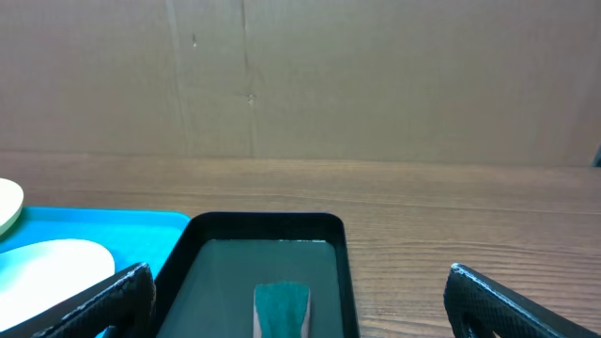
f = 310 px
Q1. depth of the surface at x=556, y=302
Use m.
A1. 0.302 m.

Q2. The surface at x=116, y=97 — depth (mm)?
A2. 630 mm.

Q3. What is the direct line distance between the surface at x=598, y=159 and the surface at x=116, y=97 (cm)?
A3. 96.8 cm.

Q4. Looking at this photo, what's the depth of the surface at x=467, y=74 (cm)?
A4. 54.3 cm.

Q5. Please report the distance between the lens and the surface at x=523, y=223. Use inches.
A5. 16.6 in.

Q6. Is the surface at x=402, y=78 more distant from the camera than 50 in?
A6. No.

